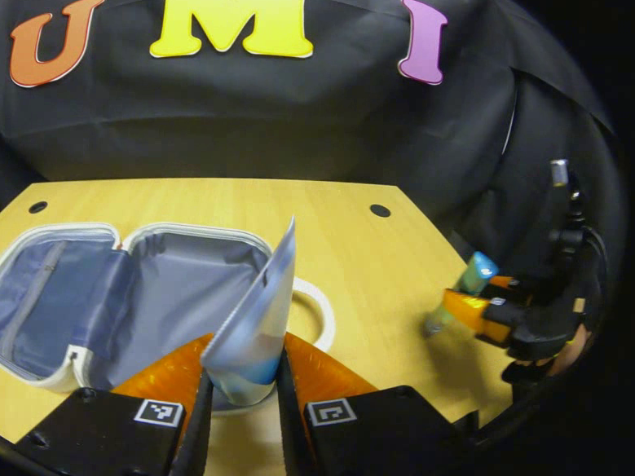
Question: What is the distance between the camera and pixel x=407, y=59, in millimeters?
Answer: Approximately 442 millimeters.

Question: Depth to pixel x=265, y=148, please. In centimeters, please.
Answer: About 53.7 centimeters.

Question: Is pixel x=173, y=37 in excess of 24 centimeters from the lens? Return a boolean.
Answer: True

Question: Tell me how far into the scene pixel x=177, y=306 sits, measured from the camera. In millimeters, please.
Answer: It's roughly 279 millimeters from the lens.

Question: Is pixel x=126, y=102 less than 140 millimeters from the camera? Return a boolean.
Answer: False

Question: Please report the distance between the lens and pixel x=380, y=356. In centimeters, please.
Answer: Roughly 31.6 centimeters.

